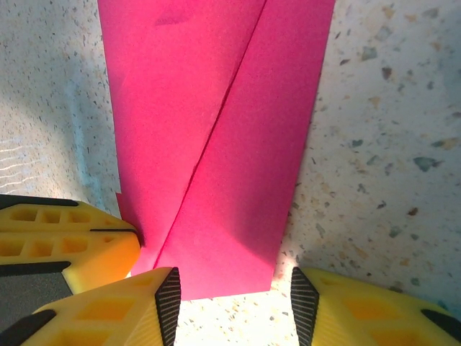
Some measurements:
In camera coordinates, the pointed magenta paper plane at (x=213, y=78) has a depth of 0.090 m.
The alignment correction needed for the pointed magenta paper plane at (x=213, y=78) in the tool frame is 0.007 m to the left and 0.060 m up.
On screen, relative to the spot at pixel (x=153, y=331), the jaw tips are higher.
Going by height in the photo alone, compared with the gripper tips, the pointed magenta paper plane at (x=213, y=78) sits higher.
